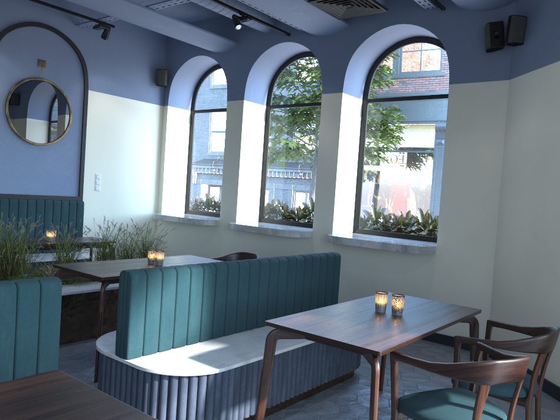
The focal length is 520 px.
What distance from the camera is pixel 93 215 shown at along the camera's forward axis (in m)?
7.46

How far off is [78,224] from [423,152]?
466cm

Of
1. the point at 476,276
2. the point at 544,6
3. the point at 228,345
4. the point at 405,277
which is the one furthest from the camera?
the point at 405,277

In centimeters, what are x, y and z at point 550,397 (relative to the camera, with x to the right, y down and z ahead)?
(210, 146, 403)

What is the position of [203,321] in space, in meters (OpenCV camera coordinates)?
(-0.49, 0.72, 3.38)

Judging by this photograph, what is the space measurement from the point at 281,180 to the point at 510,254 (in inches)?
136

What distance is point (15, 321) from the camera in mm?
2444

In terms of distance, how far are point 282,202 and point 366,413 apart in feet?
13.7

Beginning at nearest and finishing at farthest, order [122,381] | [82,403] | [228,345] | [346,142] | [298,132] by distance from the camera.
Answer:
[82,403] < [122,381] < [228,345] < [346,142] < [298,132]

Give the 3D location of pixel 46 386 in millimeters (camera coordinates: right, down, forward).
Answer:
(-775, 587, 1748)

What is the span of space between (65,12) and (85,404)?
598cm

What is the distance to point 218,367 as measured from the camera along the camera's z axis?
293 cm

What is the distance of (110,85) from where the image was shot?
752 centimetres

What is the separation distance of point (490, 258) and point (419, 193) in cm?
127

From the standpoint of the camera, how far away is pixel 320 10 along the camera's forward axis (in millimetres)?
5679

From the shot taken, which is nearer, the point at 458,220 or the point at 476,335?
the point at 476,335

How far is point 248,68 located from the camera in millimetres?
7141

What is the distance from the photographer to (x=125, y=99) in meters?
7.73

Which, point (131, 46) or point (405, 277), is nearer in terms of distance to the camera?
point (405, 277)

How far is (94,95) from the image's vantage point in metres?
7.34

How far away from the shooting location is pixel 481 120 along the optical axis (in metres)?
5.17

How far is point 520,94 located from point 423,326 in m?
2.91
